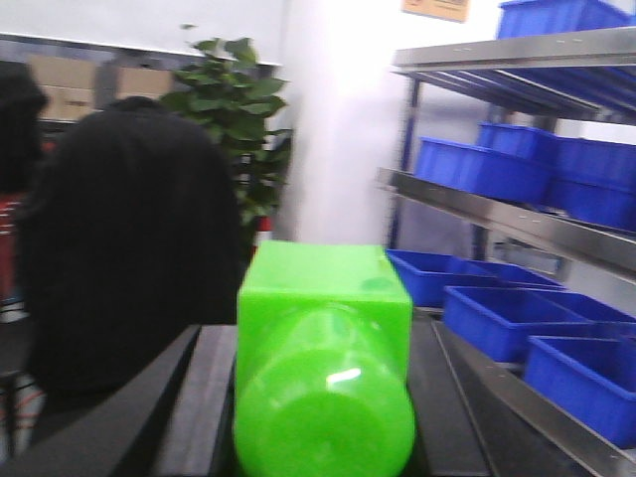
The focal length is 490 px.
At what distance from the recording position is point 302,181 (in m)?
2.57

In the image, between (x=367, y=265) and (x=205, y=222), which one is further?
(x=205, y=222)

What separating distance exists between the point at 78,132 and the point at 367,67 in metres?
1.51

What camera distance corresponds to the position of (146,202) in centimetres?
111.2

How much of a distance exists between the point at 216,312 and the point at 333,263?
1.17 meters

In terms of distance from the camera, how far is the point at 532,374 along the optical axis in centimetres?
125.4

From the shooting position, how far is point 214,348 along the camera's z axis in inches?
4.06

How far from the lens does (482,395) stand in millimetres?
85

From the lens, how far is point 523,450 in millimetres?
72

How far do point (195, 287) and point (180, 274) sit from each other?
0.05m

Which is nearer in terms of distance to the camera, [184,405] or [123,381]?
[184,405]

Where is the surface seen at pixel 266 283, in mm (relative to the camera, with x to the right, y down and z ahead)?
(-7, 13, 91)

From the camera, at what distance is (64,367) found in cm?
111.1

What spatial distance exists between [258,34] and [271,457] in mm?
4005

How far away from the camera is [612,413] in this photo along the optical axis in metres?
1.07

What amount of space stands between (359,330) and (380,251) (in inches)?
1.38

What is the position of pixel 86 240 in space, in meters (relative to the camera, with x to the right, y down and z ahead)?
(-0.477, 0.056, 1.077)

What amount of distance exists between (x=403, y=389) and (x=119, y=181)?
1094 millimetres

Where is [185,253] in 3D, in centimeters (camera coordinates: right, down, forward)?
(-28.6, 9.1, 116.8)

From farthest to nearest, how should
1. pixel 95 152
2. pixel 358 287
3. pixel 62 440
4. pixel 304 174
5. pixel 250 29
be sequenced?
pixel 250 29
pixel 304 174
pixel 95 152
pixel 358 287
pixel 62 440

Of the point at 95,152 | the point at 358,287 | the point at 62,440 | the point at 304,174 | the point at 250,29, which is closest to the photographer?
the point at 62,440

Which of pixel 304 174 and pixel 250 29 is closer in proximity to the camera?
pixel 304 174

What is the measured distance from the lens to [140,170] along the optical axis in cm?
109.7
